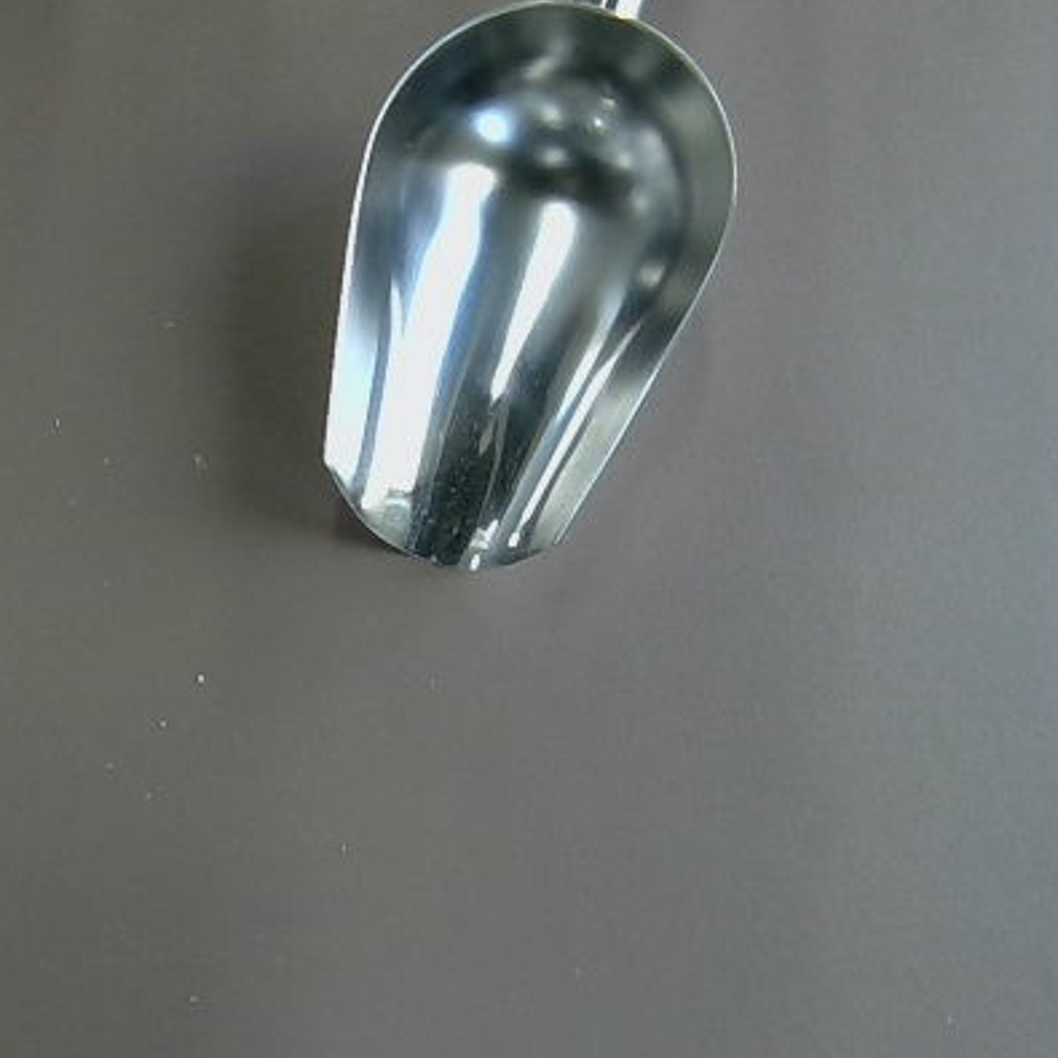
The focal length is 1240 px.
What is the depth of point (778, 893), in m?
0.331
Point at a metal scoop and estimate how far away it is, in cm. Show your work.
Position in the image: (550, 172)
Endpoints: (359, 190), (694, 302)
Apparent size = √((694 - 359)² + (302 - 190)²) = 353 px
True size ≈ 9.3 cm
Depth = focal length · true size / apparent size = 1240 · 9.3 / 353 = 32.7 cm
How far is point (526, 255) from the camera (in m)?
0.343
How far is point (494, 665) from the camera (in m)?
0.345
